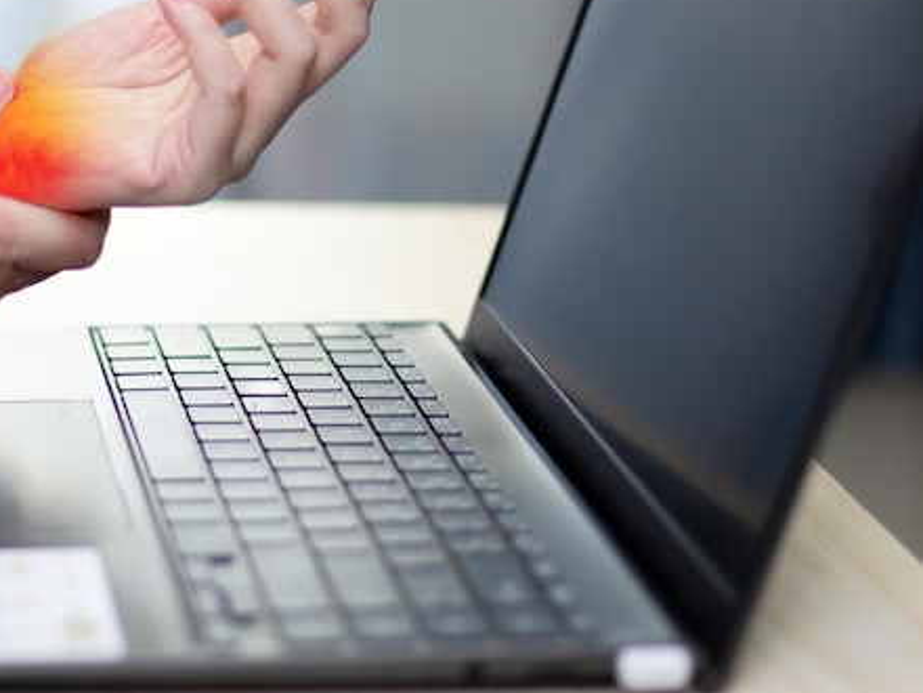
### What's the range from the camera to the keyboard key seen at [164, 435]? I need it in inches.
46.1

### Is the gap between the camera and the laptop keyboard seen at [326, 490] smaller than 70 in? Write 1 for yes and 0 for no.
1

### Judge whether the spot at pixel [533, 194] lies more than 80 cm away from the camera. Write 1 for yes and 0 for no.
1

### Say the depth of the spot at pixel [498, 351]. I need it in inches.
50.8

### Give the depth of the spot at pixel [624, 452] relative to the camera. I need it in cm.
113.3

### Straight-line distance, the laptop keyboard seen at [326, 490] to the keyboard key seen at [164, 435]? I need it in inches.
3.5

